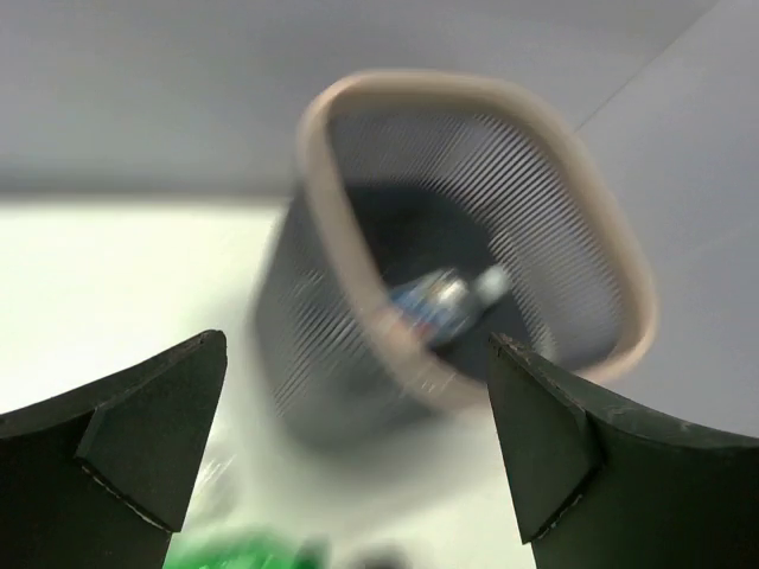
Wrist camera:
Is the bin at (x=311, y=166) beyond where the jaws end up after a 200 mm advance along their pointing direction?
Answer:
no
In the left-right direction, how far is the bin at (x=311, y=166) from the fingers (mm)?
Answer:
left 31 mm
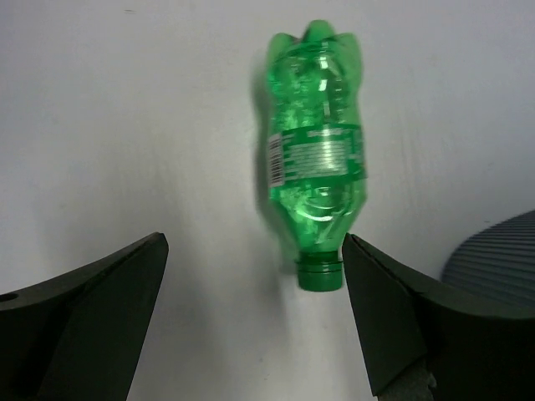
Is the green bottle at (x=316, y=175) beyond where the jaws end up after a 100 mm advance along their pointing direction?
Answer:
no
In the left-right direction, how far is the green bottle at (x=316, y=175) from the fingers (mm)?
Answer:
right 33 mm
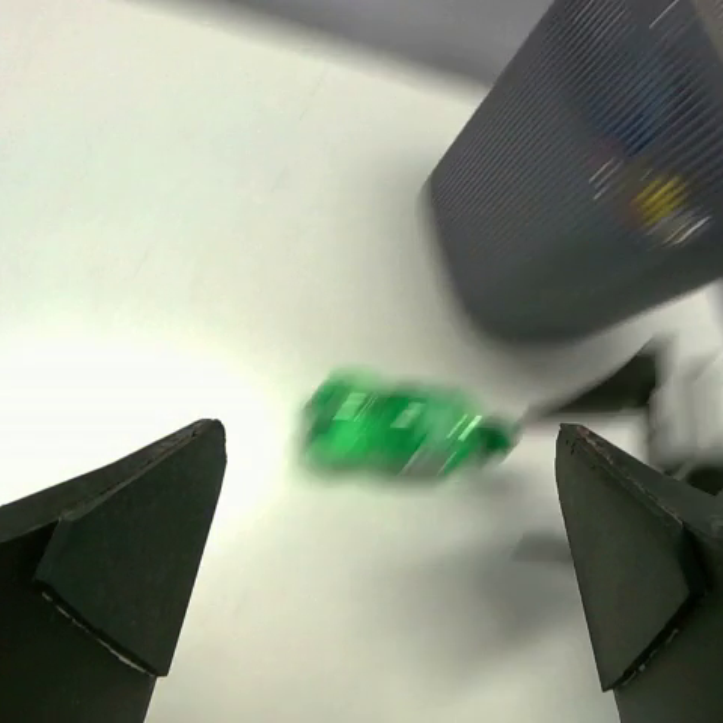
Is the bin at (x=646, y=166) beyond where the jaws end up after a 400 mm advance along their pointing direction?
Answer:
no
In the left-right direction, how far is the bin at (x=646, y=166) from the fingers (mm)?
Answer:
right 143 mm
